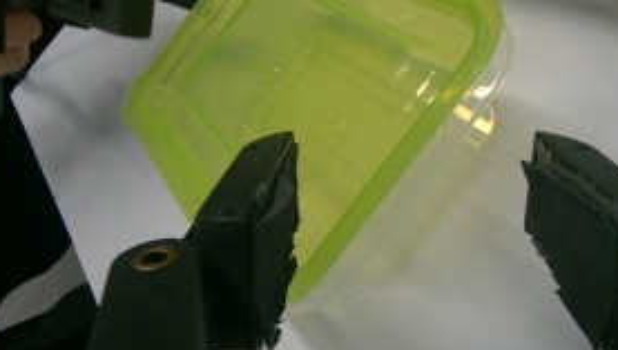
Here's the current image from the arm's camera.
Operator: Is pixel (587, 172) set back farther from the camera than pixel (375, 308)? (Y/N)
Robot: N.
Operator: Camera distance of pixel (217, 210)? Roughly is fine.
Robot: It's about 8cm away.
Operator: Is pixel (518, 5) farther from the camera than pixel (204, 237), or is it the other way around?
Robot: Pixel (518, 5) is the more distant one.
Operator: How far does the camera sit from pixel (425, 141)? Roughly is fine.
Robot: About 12cm from the camera.
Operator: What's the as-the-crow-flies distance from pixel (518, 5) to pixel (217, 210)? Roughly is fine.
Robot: About 15cm.
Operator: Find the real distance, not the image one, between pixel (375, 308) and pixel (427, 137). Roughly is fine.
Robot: About 7cm.
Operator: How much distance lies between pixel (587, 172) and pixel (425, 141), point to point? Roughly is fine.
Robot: They're about 5cm apart.
